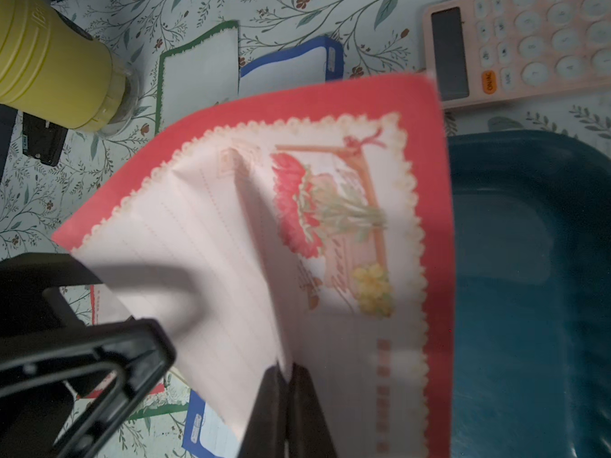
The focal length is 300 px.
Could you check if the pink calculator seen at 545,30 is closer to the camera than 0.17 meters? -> No
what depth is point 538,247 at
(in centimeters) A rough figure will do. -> Roughly 22 centimeters
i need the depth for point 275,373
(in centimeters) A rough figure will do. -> Roughly 8 centimeters
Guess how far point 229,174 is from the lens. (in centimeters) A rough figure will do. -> Roughly 8 centimeters
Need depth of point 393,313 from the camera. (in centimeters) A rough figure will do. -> Roughly 8 centimeters
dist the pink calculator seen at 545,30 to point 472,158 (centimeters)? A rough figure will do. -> Roughly 11 centimeters
